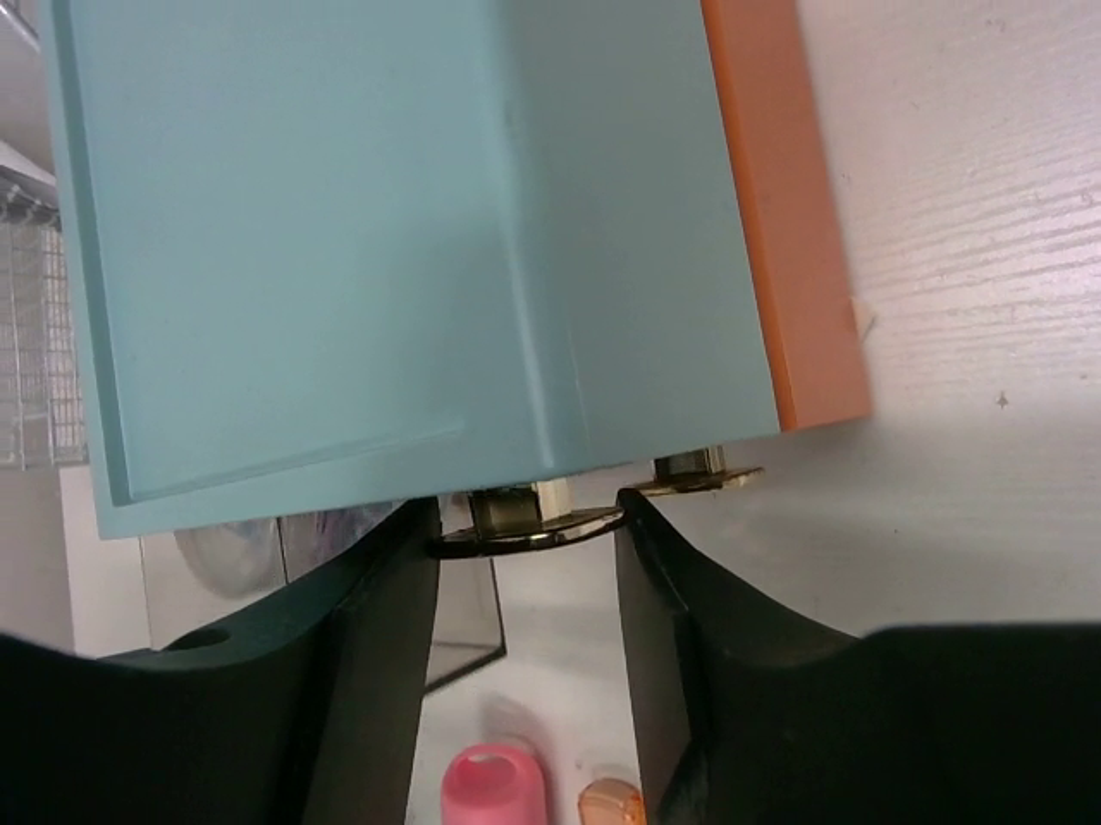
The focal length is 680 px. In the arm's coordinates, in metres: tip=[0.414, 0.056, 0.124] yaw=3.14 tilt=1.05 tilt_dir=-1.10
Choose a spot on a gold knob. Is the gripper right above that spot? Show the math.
Gold knob: pixel (525, 535)
Where the gripper would land: (530, 505)
Gap right in the picture ≈ 0.018 m
Gap up in the picture ≈ -0.002 m
Picture right, in the arm's axes = (cos(yaw), sin(yaw)) = (cos(3.14), sin(3.14)) = (-1.000, 0.002)
Picture up, in the arm's axes = (-sin(yaw), cos(yaw)) = (-0.002, -1.000)
Move = gap right × picture right + gap up × picture up = 0.018 × (-1.000, 0.002) + (-0.002) × (-0.002, -1.000) = (-0.018, 0.002) m
New position = tip + move = (0.414, 0.056) + (-0.018, 0.002) = (0.396, 0.058) m
Distance to move = √((-0.018)² + 0.002²) = 0.018 m
Lined up (within 0.02 m)? 0.018 < 0.02, so yes
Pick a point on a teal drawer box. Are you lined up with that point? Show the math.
Teal drawer box: pixel (344, 224)
Where the gripper would land: (530, 505)
Gap right in the picture ≈ 0.006 m, ignoring height (the point only appears left of the landing spot because of the viewpoint)
Gap up in the picture ≈ 0.049 m
Picture right, in the arm's axes = (cos(yaw), sin(yaw)) = (cos(3.14), sin(3.14)) = (-1.000, 0.002)
Picture up, in the arm's axes = (-sin(yaw), cos(yaw)) = (-0.002, -1.000)
Move = gap right × picture right + gap up × picture up = 0.006 × (-1.000, 0.002) + 0.049 × (-0.002, -1.000) = (-0.006, -0.049) m
New position = tip + move = (0.414, 0.056) + (-0.006, -0.049) = (0.408, 0.007) m
Distance to move = √((-0.006)² + (-0.049)²) = 0.049 m
Lined up (within 0.02 m)? 0.049 ≥ 0.02, so no
